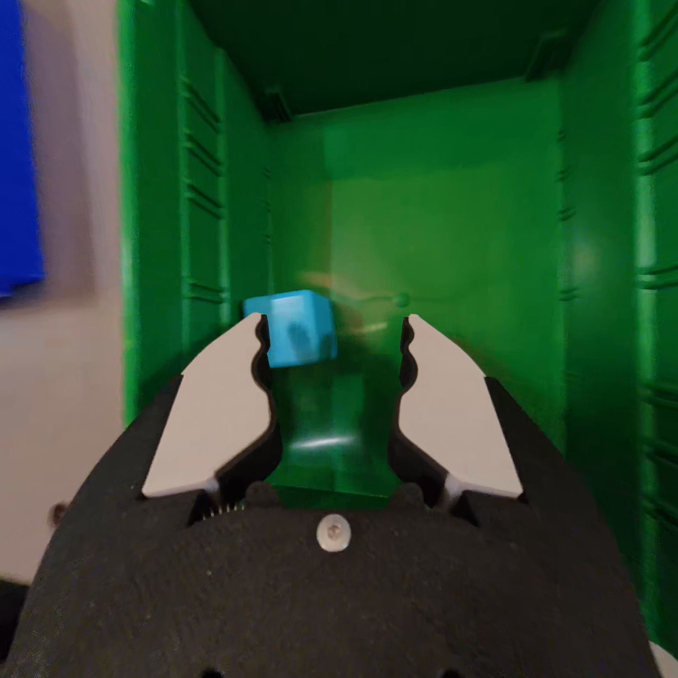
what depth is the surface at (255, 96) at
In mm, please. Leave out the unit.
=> 183
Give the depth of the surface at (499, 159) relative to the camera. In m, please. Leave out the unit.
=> 0.172
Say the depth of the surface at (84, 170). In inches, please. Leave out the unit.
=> 9.6
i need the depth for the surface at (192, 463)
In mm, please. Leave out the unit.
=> 65
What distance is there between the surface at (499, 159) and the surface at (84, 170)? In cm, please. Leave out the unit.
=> 32.7
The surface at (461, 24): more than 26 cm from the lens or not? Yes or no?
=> no
